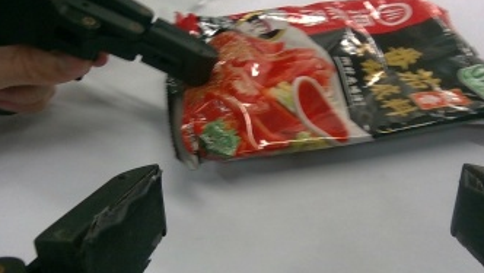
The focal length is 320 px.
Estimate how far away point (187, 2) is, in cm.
31.4
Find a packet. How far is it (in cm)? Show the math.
Pixel: (341, 73)
Edge pixels: (168, 93), (474, 51)
Span in the image = sqrt((474 - 168)^2 + (93 - 51)^2) = 309 px
True span: about 20.7 cm
Distance from the camera = focal length * true span / span in the image = 320 * 20.7 / 309 = 21.4 cm
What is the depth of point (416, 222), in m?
0.17
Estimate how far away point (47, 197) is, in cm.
18.5
